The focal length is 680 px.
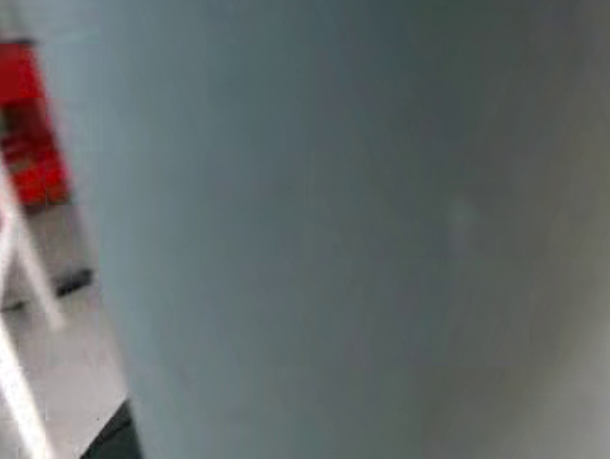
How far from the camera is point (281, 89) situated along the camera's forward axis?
74mm

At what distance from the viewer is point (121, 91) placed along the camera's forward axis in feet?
0.263

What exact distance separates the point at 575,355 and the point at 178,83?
0.189 ft

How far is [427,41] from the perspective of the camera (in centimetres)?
7.0

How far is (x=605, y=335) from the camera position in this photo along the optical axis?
82 mm

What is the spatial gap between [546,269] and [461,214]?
1.2 cm

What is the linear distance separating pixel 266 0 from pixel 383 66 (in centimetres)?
1.4

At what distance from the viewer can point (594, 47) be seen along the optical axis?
0.070 m

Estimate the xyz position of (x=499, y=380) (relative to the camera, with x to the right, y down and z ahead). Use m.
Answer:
(0.024, 0.019, 0.083)

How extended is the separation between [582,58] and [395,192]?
24 mm

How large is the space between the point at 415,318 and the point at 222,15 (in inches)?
1.62

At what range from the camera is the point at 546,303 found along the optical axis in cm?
8.0

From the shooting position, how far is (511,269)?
78mm

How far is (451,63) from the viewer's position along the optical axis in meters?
0.071

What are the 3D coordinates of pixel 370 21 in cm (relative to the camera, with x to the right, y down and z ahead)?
(0.7, -2.2, 7.0)

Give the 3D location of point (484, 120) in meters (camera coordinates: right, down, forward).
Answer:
(0.019, -0.012, 0.072)

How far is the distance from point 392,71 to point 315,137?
0.43 inches

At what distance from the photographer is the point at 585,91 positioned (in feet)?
0.234
